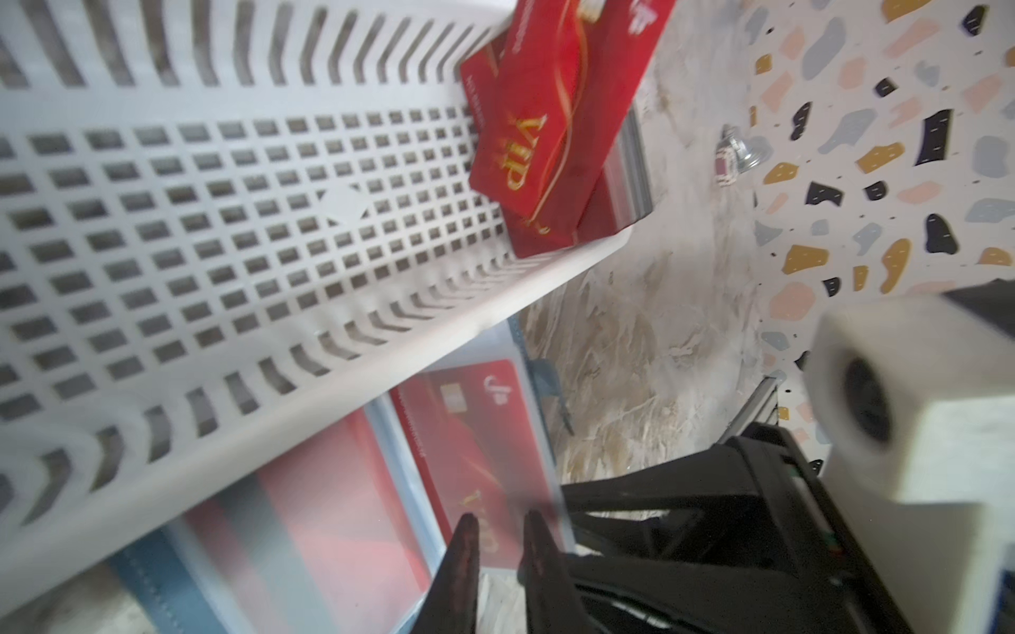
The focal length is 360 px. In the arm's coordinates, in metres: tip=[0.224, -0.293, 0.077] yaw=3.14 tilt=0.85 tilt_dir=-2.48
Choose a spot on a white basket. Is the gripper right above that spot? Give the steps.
White basket: at (206, 318)
Going straight down, the gripper lands at: (394, 476)
Error right in the picture ~ -0.056 m
Error up in the picture ~ 0.055 m
Picture right, in the arm's axes = (cos(yaw), sin(yaw)) = (cos(3.14), sin(3.14)) = (-1.000, 0.002)
Picture up, in the arm's axes = (-sin(yaw), cos(yaw)) = (-0.002, -1.000)
Move = error right * picture right + error up * picture up = -0.056 * (-1.000, 0.002) + 0.055 * (-0.002, -1.000) = (0.056, -0.055) m
Goal = tip + move = (0.224, -0.293) + (0.056, -0.055) = (0.280, -0.348) m
Distance to move = sqrt(0.056**2 + (-0.055)**2) = 0.078 m
Lined up (within 0.02 m)? 0.078 >= 0.02, so no
